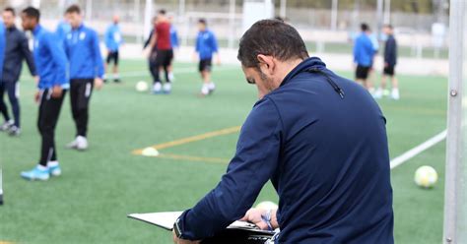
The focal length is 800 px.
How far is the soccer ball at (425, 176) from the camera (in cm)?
979.7
